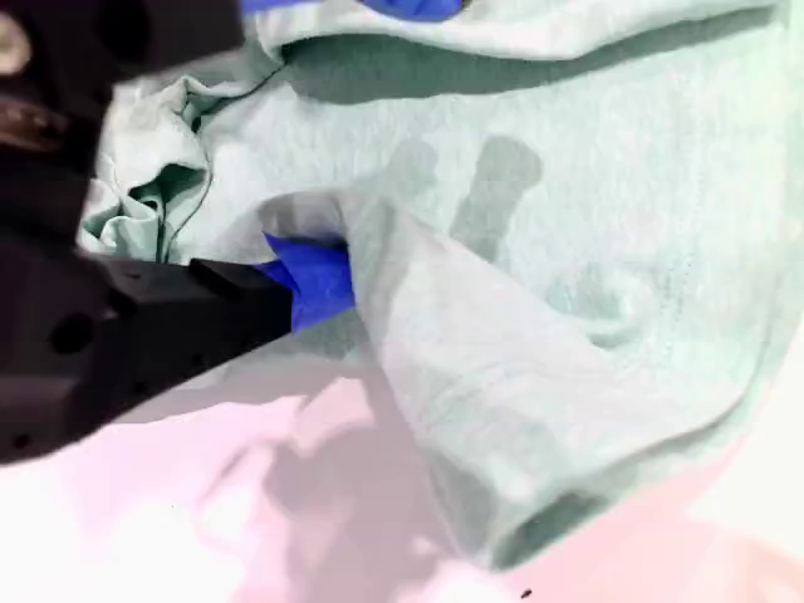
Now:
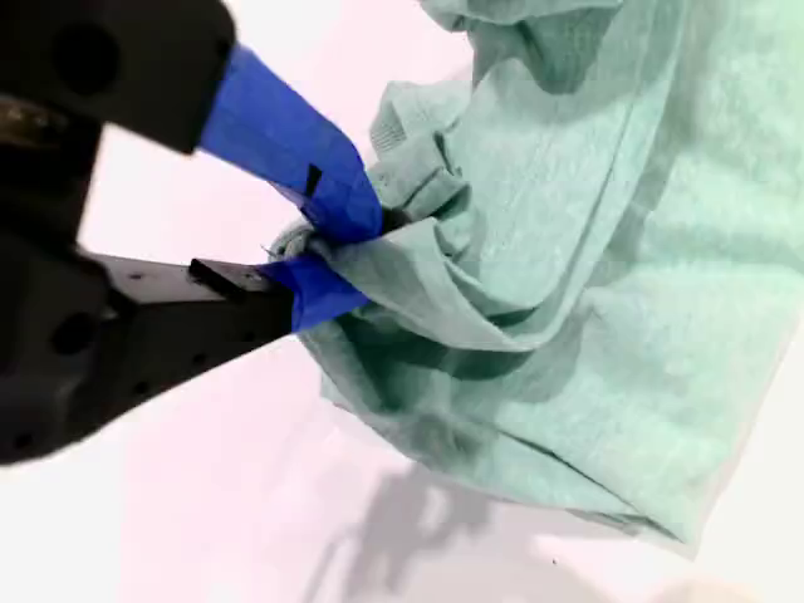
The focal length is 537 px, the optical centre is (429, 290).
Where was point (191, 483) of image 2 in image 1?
out of view
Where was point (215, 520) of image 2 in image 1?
out of view
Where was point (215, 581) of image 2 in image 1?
out of view
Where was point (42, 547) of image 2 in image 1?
out of view
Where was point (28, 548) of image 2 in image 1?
out of view
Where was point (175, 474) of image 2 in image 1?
out of view
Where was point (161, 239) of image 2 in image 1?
out of view
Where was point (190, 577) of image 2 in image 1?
out of view
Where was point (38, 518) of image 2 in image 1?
out of view
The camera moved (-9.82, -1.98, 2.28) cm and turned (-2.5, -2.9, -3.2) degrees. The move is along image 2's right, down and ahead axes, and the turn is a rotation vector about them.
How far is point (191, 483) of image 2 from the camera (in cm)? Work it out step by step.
Same point in image 1: out of view, so can't triangulate
Estimated depth ~ 21.6 cm
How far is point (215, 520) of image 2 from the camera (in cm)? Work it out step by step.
Same point in image 1: out of view, so can't triangulate
Estimated depth ~ 20.5 cm
